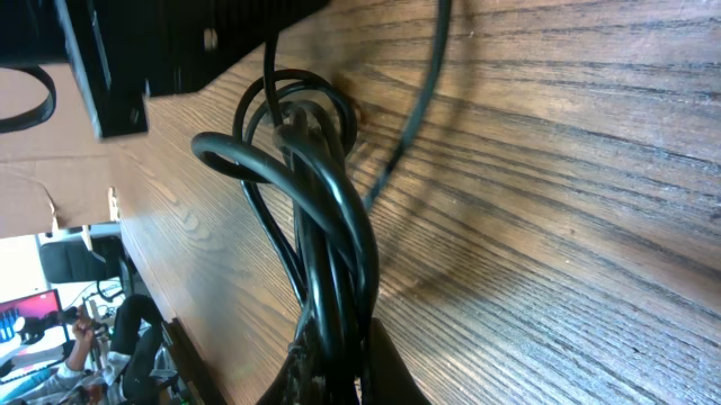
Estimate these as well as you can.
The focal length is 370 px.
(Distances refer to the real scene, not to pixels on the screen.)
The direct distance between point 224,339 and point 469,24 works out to thirty-six centimetres.
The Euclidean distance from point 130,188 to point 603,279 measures seventy-one centimetres.
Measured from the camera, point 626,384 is ten centimetres away.
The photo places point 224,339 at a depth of thirty-six centimetres.
